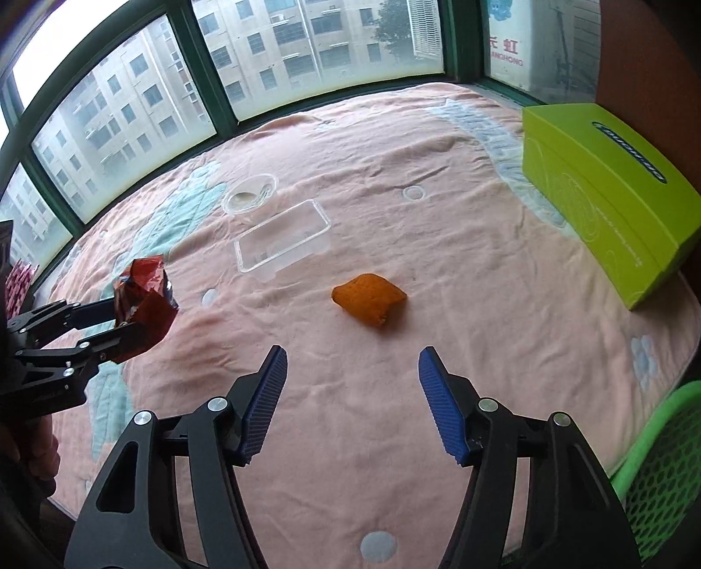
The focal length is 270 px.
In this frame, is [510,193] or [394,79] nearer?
[510,193]

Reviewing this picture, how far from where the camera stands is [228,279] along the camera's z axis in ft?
0.81

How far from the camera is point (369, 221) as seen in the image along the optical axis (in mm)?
251

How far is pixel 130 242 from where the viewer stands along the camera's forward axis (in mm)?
362

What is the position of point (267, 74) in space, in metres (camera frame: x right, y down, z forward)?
(-0.196, -0.477, 0.459)

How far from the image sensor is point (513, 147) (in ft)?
0.95

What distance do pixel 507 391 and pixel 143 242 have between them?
510 mm

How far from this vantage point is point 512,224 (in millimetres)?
215

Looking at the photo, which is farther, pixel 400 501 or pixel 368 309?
pixel 368 309

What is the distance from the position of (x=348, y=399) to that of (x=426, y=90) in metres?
0.63

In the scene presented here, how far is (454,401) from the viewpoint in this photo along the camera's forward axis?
0.253ft

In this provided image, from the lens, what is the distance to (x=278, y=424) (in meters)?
0.16

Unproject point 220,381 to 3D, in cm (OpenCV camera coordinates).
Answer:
(-10.4, 7.7, 18.3)

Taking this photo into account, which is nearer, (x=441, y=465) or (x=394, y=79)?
(x=441, y=465)

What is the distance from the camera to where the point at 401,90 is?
505mm

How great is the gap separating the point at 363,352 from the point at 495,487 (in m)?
0.14

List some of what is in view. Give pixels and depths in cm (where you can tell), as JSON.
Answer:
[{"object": "green mesh basket", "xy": [662, 473]}, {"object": "orange peel-like scrap", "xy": [370, 300], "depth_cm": 17.7}, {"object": "green box", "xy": [609, 193]}]

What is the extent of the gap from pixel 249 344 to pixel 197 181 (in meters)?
0.39
